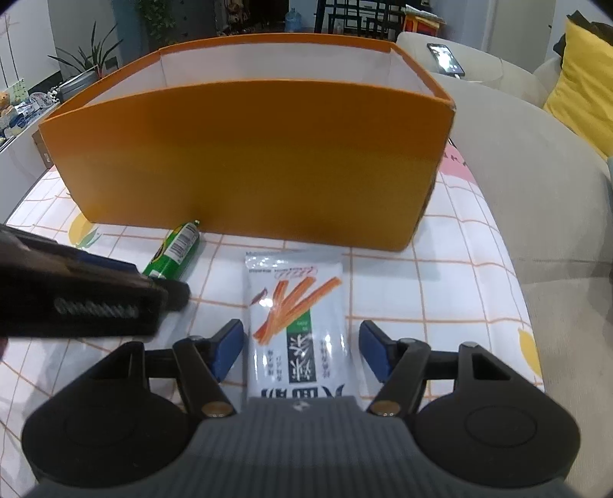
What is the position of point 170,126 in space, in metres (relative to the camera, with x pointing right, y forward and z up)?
(-0.076, 0.140, 0.076)

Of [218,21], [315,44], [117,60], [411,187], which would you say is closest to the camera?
[411,187]

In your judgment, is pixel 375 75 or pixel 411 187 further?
pixel 375 75

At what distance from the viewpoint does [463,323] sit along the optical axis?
16.3 centimetres

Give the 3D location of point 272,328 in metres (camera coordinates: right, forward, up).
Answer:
(-0.016, 0.151, -0.038)

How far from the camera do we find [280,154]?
0.494 feet

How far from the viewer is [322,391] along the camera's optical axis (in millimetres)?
133

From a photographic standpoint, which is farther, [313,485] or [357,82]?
[357,82]

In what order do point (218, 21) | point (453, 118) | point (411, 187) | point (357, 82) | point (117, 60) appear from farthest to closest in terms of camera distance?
point (218, 21)
point (117, 60)
point (357, 82)
point (411, 187)
point (453, 118)

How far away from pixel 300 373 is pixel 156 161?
0.153m

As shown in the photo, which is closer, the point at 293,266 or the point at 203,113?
the point at 203,113

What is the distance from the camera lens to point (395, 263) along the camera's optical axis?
0.195m

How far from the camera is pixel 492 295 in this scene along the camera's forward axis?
17.6 centimetres

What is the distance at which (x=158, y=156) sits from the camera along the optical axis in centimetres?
15.8

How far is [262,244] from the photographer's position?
8.06 inches

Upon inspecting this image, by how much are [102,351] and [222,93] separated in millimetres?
172

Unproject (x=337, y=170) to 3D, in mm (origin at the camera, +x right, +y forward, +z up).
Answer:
(19, 154, 49)

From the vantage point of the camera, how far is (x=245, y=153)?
152 mm

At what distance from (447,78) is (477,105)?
0.206 m

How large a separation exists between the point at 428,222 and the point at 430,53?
2.580 ft

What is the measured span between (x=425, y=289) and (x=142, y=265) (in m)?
0.203

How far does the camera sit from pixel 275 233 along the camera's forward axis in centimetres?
20.2

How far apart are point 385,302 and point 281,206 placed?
9.0cm
